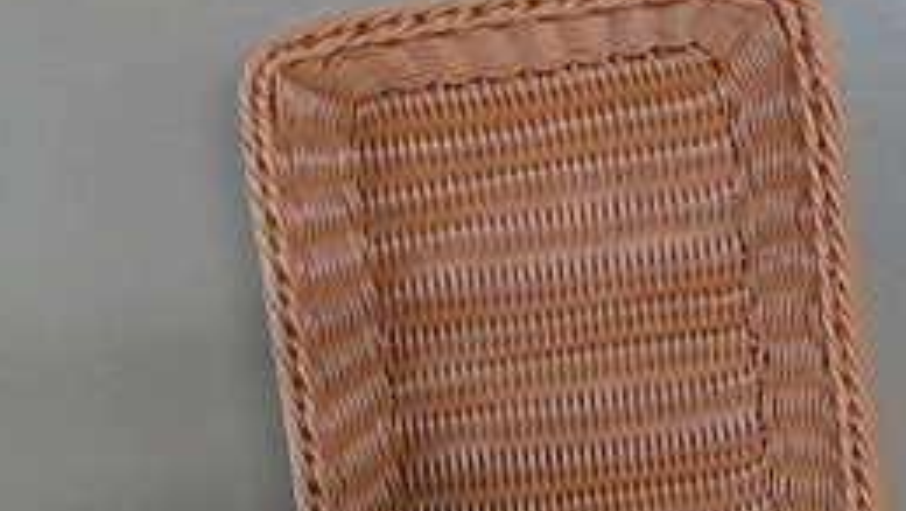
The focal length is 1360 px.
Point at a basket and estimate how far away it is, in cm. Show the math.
Pixel: (547, 211)
Edge pixels: (289, 423), (857, 342)
Apparent size = √((857 − 289)² + (423 − 342)²) = 574 px
Physical size ≈ 24.2 cm
Depth = focal length × physical size ÷ apparent size = 1360 × 24.2 ÷ 574 = 57.3 cm
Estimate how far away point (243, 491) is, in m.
0.63
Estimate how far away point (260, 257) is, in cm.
62.0
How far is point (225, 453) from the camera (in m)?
0.63
